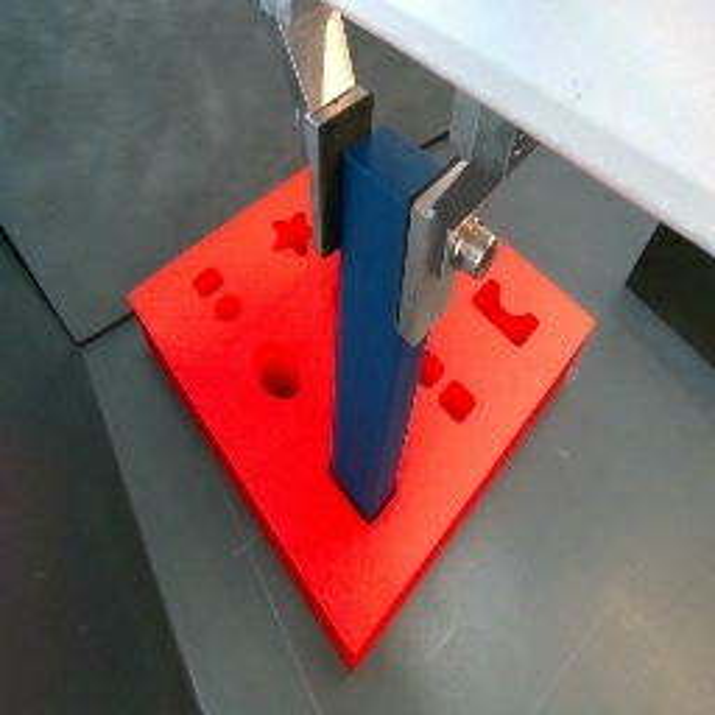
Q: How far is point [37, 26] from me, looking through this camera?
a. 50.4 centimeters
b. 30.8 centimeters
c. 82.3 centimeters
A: b
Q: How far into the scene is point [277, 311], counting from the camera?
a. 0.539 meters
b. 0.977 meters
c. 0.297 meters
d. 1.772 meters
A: c
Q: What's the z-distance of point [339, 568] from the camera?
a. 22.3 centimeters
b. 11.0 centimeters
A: a
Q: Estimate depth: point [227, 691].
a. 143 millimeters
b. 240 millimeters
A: b
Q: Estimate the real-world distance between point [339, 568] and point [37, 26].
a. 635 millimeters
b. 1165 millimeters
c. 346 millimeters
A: c
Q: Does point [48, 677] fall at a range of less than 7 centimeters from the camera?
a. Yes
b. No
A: b
